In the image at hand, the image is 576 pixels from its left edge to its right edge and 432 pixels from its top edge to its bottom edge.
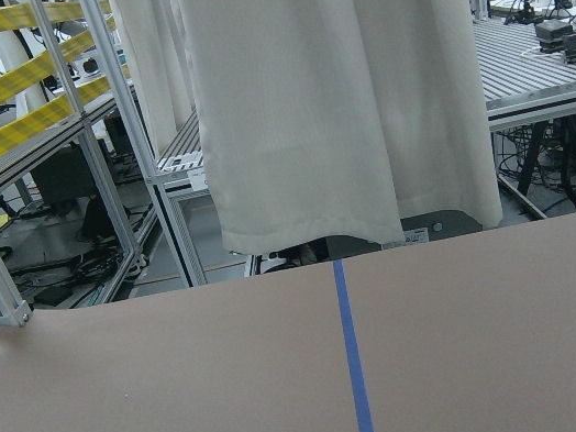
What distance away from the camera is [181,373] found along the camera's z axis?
0.469 metres

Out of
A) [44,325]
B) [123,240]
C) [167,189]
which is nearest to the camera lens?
[44,325]

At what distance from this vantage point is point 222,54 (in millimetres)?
1050

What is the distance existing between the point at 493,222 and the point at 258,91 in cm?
57.4

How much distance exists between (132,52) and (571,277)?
3.569ft

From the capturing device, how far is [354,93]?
40.03 inches

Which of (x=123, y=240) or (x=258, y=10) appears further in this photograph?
(x=123, y=240)

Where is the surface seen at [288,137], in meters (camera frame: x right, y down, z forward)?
(0.001, -0.173, 1.133)

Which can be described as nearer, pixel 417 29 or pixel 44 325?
pixel 44 325

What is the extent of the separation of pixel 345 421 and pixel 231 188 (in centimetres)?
81.8

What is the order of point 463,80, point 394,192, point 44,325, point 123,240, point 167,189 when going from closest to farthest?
point 44,325 < point 463,80 < point 394,192 < point 167,189 < point 123,240

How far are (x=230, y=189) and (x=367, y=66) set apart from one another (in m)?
0.396

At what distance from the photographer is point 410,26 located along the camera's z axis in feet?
3.376

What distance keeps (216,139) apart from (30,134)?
1133 mm

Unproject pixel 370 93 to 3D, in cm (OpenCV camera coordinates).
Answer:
(16.5, -24.3, 102.1)

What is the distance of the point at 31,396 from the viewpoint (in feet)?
1.596

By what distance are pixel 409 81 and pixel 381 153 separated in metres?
0.165

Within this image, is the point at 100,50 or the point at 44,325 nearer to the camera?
the point at 44,325

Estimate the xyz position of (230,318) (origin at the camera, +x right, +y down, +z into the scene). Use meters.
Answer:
(-0.060, 0.107, 0.531)

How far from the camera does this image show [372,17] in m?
1.023

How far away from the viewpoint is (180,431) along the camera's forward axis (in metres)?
0.405

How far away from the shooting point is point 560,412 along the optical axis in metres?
0.340

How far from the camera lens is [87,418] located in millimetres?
442
